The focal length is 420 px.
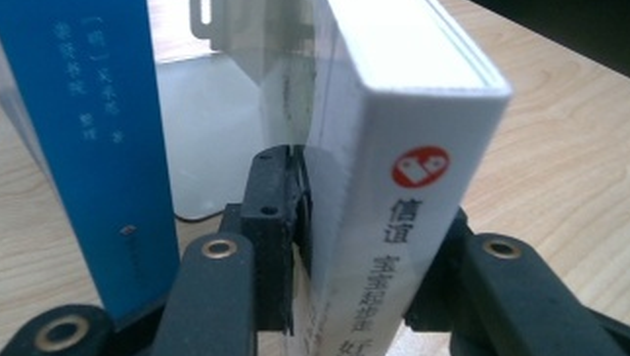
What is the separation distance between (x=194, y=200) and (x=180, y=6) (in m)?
0.220

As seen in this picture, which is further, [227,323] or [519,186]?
[519,186]

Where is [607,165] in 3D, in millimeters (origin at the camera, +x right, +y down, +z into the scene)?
(178, -8, 269)

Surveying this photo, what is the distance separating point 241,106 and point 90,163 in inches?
6.12

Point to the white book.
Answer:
[384,120]

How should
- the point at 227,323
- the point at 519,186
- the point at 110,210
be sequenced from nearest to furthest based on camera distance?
1. the point at 227,323
2. the point at 110,210
3. the point at 519,186

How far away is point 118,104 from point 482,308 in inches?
3.29

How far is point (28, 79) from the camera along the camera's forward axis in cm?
7.9

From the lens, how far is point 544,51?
0.378m

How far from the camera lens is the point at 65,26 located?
77 mm

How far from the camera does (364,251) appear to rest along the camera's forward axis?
6.4 centimetres

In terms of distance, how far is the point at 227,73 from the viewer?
27.4cm

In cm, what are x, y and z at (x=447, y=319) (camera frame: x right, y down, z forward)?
(2.4, 2.5, 7.9)

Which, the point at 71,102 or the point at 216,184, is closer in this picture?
the point at 71,102

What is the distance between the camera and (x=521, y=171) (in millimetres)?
251

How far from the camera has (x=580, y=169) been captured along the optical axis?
0.262 metres

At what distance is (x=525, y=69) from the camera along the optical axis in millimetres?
347

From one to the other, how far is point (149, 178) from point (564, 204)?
0.714ft
